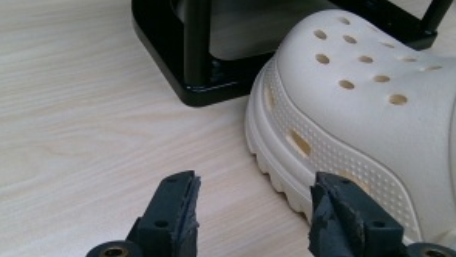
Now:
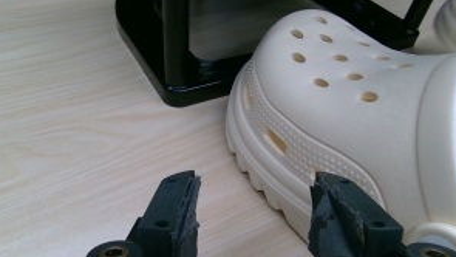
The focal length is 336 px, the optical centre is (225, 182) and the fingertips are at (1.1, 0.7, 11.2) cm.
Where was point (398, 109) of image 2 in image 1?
[429, 112]
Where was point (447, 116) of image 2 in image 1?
out of view
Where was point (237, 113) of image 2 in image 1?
[258, 114]
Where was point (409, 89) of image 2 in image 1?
[441, 92]
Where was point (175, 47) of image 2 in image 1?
[195, 47]
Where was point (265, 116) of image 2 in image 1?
[288, 118]
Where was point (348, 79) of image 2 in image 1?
[374, 81]
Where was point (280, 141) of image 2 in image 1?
[304, 143]
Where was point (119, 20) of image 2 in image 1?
[136, 19]
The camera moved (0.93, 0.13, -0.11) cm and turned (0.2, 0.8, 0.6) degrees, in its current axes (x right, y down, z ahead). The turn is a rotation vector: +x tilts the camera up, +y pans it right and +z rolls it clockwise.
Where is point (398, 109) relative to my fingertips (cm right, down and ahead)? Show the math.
In image 1: (429, 112)
Lens distortion: small
Without the rotation = (429, 112) rotated by (-0.2, -0.8, -0.6) degrees = (422, 112)
Parallax in x = 422 - 398 = 24 px
Pixels from centre = 422 - 225 = 197 px
Depth = (focal length * move right - pixels from centre * move ahead) / parallax = (336 * 0.93 - 197 * (-0.11)) / 24 = (312.48 - (-21.67)) / 24 = 334.15 / 24 = 13.9 cm
Right of the camera = (x - centre x) * depth / focal length = (398 - 225) * 13.9 / 336 = 7.2 cm
Down from the camera = (y - centre y) * depth / focal length = (109 - 182) * 13.9 / 336 = -3.0 cm
From the fingertips = (right, down, depth) - fingertips = (7.2, -3.0, 13.9) - (1.1, 0.7, 11.2) = (6.1, -3.7, 2.7) cm
Is that point where the fingertips would close? no
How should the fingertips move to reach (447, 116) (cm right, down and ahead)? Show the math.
In image 1: out of view, so can't triangulate
Depth ~ 12.2 cm
Right of the camera = (x - centre x) * depth / focal length = (447 - 225) * 12.2 / 336 = 8.1 cm
Down from the camera = (y - centre y) * depth / focal length = (116 - 182) * 12.2 / 336 = -2.4 cm
From the fingertips = (right, down, depth) - fingertips = (8.1, -2.4, 12.2) - (1.1, 0.7, 11.2) = (7.0, -3.1, 1.0) cm
Is that point where the fingertips would close? no
